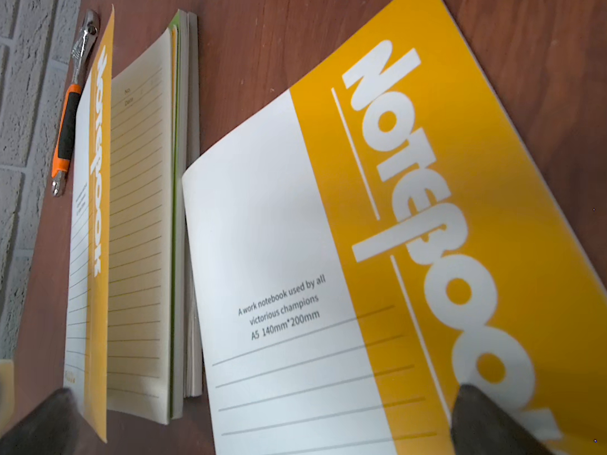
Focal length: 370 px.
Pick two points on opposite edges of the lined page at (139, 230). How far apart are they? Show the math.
Real size ≈ 19.7 cm
Endpoints: (138, 415), (141, 55)
Size in the image = √((141 - 138)² + (415 - 55)²) = 360 px
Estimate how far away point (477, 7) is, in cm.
11.1
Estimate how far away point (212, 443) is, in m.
0.169
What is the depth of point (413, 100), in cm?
12.2
